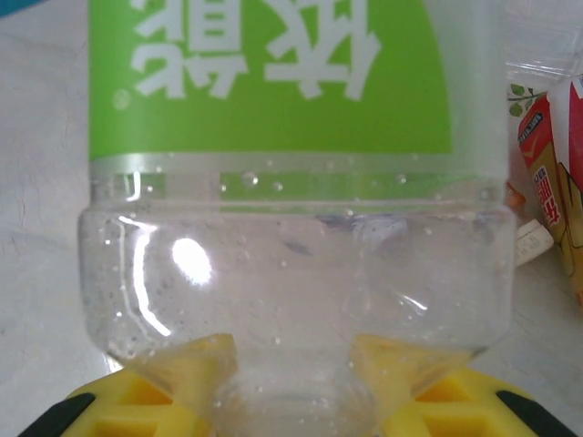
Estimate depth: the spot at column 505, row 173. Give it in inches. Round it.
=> 10 in
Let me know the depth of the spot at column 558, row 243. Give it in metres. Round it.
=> 0.20 m
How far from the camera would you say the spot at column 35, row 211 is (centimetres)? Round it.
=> 29 cm
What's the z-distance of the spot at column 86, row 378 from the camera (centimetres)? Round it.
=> 22 cm
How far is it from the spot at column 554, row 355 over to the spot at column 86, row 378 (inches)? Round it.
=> 11 in
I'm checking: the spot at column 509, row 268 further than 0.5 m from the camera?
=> no
